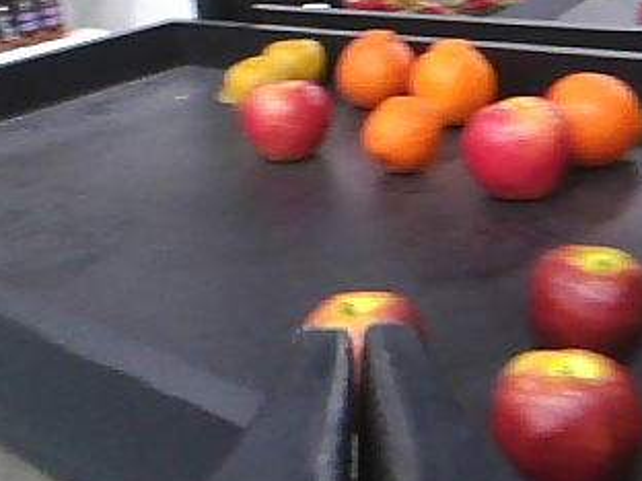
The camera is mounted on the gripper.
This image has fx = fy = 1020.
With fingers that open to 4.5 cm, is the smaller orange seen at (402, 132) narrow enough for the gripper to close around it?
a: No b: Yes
a
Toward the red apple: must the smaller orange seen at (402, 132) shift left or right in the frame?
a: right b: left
a
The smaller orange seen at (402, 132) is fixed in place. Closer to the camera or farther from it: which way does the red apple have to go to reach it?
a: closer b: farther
b
